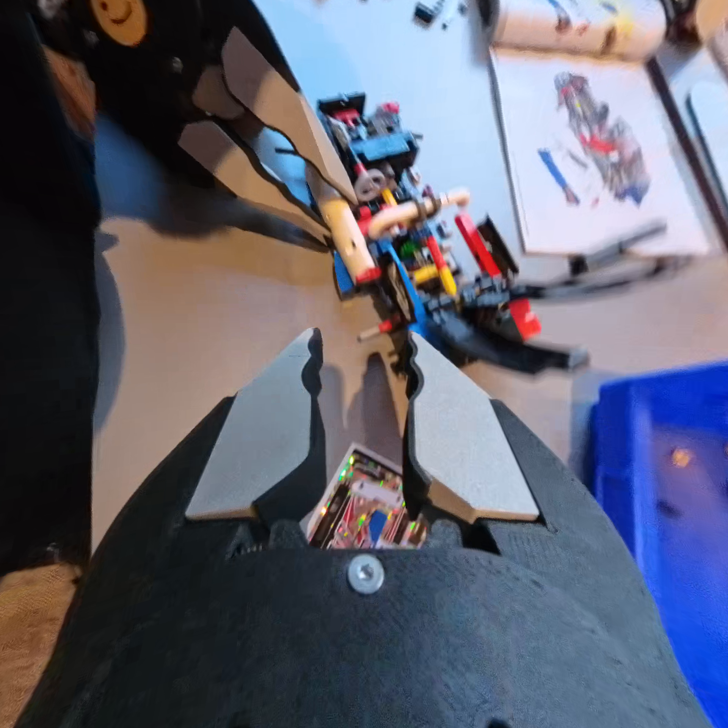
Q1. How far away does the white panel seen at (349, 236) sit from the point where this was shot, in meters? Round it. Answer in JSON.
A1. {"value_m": 0.21}

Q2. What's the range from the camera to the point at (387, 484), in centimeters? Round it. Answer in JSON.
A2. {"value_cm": 22}

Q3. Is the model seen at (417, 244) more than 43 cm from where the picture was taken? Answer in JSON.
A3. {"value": false}

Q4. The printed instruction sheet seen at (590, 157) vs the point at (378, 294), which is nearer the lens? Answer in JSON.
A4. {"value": "point at (378, 294)"}

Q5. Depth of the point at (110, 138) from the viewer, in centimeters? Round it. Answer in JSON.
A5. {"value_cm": 25}

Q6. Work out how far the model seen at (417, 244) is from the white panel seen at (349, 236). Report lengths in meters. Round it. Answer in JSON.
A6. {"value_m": 0.05}

